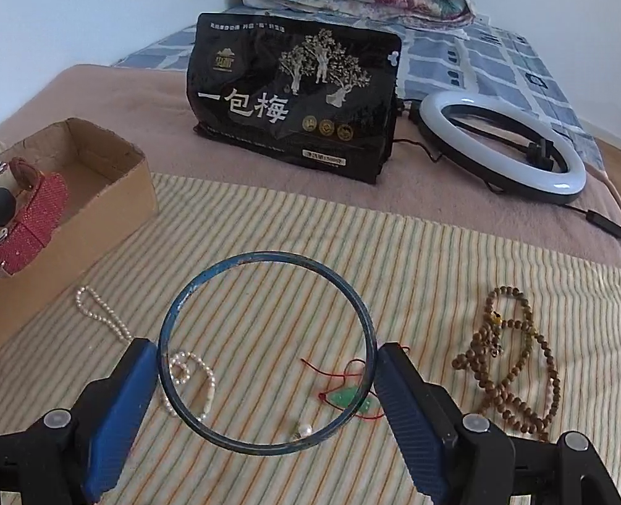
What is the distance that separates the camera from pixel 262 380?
237mm

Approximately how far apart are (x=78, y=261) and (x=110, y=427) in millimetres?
245

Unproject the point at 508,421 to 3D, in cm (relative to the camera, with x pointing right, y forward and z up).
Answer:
(13.8, 21.5, -11.3)

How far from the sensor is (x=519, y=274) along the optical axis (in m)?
0.31

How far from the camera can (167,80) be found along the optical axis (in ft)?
1.79

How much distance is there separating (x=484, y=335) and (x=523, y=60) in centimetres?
100.6

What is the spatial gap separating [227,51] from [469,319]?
35.6 cm

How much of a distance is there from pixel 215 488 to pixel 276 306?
135 mm

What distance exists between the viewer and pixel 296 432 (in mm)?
215

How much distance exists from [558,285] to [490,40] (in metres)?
1.03

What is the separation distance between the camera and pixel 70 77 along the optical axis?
0.55 metres

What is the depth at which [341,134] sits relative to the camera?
1.173 feet

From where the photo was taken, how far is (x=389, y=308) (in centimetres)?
27.8

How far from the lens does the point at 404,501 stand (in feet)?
0.62

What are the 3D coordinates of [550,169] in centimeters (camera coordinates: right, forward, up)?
(31.6, 41.5, 10.3)

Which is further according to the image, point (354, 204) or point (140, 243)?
point (354, 204)

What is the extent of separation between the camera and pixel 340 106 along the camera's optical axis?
13.73 inches

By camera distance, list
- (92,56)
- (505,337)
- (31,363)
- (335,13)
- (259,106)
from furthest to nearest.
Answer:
(335,13) > (92,56) > (259,106) > (505,337) > (31,363)

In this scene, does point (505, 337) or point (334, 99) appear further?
point (334, 99)

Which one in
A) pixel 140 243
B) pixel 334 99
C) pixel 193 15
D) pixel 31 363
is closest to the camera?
pixel 31 363

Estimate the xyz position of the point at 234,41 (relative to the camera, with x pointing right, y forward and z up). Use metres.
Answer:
(-0.076, 0.360, 0.228)

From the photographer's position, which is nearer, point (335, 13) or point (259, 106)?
point (259, 106)

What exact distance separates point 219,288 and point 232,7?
112.5 centimetres
